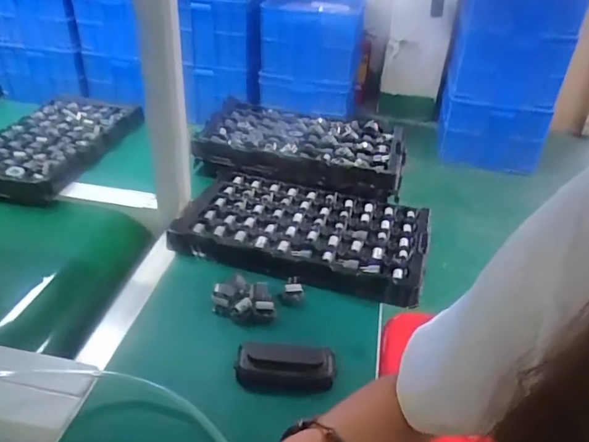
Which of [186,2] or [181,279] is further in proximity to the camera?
[186,2]

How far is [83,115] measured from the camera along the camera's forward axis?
1048mm

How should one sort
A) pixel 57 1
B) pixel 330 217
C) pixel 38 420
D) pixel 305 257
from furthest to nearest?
pixel 57 1
pixel 330 217
pixel 305 257
pixel 38 420

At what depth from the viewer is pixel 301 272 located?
0.675 meters

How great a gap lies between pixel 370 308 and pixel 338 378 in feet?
0.427

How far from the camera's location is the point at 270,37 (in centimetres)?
271.0

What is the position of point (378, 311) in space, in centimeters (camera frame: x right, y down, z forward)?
(11.3, 12.1, 66.4)

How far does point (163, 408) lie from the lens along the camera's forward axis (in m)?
0.503

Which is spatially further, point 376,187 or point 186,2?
point 186,2

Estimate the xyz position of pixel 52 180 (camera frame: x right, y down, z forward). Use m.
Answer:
(-0.409, -0.068, 0.835)

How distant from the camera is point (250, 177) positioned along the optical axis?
0.874 meters

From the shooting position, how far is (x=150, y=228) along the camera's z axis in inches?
32.13

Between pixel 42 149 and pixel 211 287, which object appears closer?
pixel 211 287

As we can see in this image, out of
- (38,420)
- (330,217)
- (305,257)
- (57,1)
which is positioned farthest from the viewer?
(57,1)

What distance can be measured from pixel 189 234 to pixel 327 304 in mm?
223

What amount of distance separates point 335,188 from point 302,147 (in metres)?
0.108

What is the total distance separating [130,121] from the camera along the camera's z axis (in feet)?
3.299

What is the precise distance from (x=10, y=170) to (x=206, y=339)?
48.9 cm

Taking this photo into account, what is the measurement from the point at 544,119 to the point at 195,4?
1.828 metres

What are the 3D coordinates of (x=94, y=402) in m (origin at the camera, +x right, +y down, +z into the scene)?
(-0.203, 0.184, 0.502)

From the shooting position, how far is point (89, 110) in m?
1.065

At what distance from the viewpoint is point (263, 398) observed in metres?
0.523

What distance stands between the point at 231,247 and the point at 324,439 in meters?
0.383
